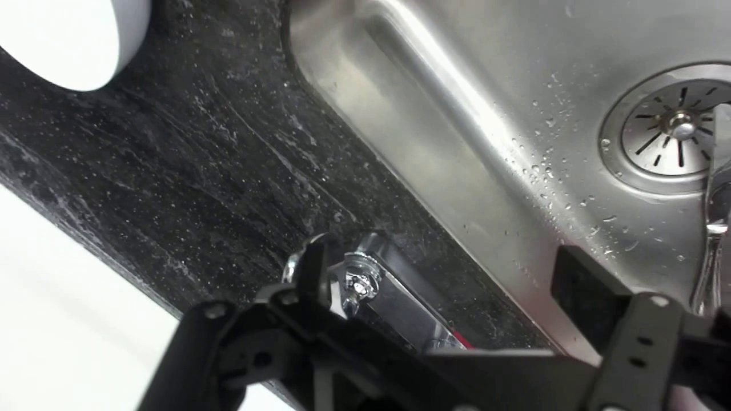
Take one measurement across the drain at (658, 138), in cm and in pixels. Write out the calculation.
True span ≈ 10.4 cm
Edge pixels: (642, 189), (682, 68)
Span in pixels = √((682 - 642)² + (189 - 68)²) = 127 px
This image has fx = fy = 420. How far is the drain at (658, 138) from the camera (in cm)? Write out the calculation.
Depth = focal length × true span / span in pixels = 420 × 10.4 / 127 = 34.4 cm
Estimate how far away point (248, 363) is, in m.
0.112
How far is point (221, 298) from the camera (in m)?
0.299
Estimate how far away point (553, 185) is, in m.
0.382
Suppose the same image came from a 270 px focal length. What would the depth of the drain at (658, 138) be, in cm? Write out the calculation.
Depth = focal length × true span / span in pixels = 270 × 10.4 / 127 = 22.1 cm
